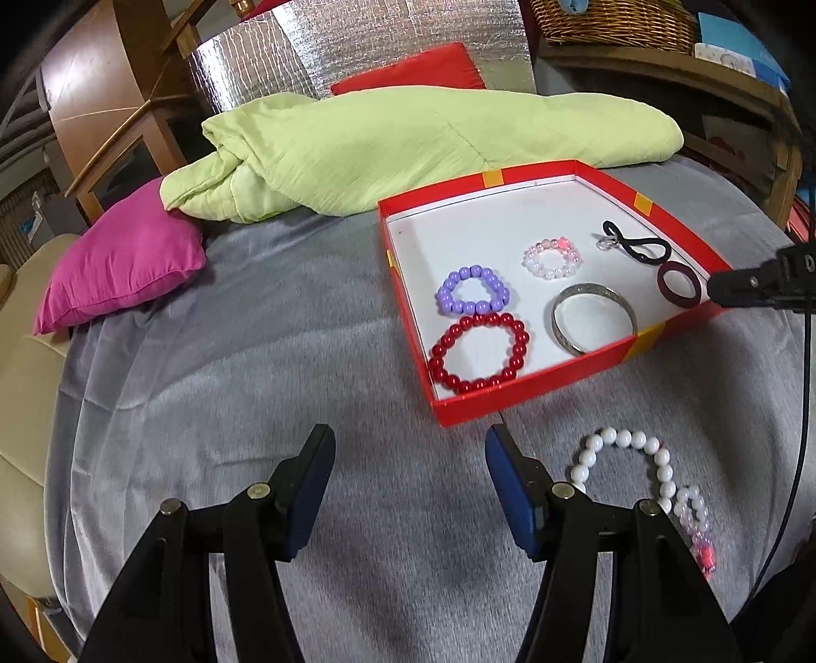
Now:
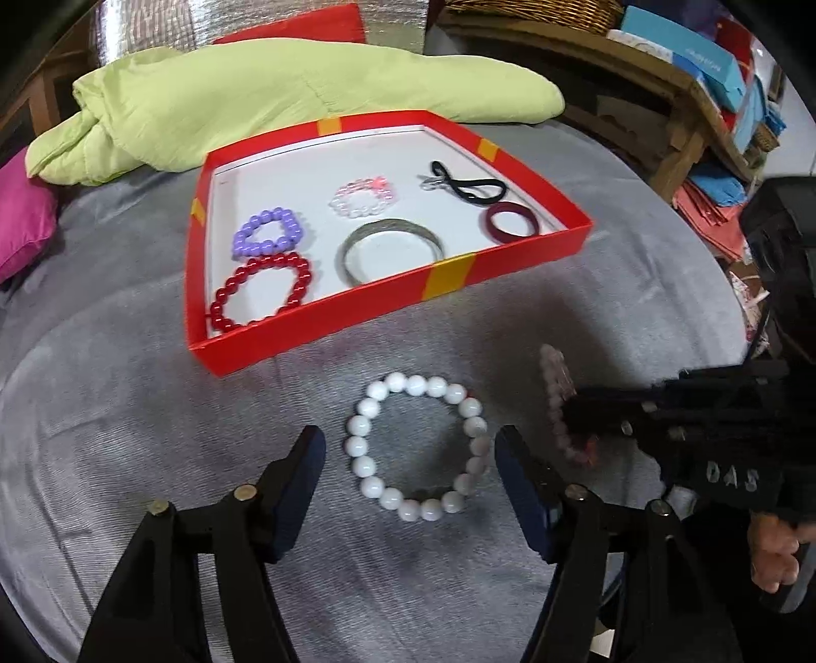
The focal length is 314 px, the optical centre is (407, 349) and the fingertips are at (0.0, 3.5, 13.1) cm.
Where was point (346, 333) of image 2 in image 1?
[563, 391]
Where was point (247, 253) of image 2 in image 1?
[459, 310]
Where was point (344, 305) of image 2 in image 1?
[571, 370]
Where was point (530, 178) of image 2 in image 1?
[683, 233]
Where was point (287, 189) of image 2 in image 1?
[471, 243]
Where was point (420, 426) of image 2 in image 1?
[623, 473]
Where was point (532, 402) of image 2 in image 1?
[704, 453]
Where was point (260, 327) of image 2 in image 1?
[502, 389]
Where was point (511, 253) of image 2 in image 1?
[687, 319]
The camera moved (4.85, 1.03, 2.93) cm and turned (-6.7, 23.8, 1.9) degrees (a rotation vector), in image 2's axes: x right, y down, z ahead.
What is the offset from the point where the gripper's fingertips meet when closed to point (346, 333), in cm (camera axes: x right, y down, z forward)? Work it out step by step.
Same point in image 1: (563, 391)
Lens distortion: too large to triangulate
Estimated depth ≈ 16.0 cm
Right of the camera = (x - centre x) × depth / focal length = (346 - 407) × 16.0 / 314 = -3.1 cm
Down from the camera = (y - centre y) × depth / focal length = (333 - 349) × 16.0 / 314 = -0.8 cm
Offset = (right, down, depth) - fingertips = (-3.1, -0.8, 16.0) - (0.0, 3.5, 13.1) = (-3.1, -4.3, 2.9) cm
Between the fingers? no
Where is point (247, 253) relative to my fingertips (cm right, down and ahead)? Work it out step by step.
Same point in image 1: (459, 310)
Lens distortion: too large to triangulate
Estimated depth ≈ 17.4 cm
Right of the camera ≈ -10.2 cm
Down from the camera ≈ -6.1 cm
Offset = (right, down, depth) - fingertips = (-10.2, -6.1, 17.4) - (0.0, 3.5, 13.1) = (-10.2, -9.6, 4.3) cm
Between the fingers? no
